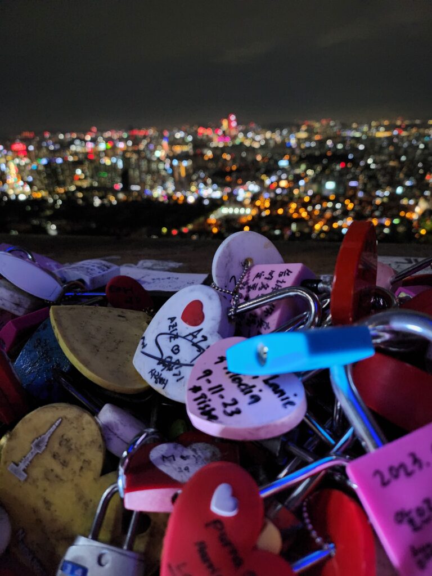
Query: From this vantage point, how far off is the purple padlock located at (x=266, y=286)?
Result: 0.274 m
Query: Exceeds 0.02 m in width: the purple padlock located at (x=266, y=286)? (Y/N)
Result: Y
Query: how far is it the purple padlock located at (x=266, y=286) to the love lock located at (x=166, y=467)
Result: 0.106 m
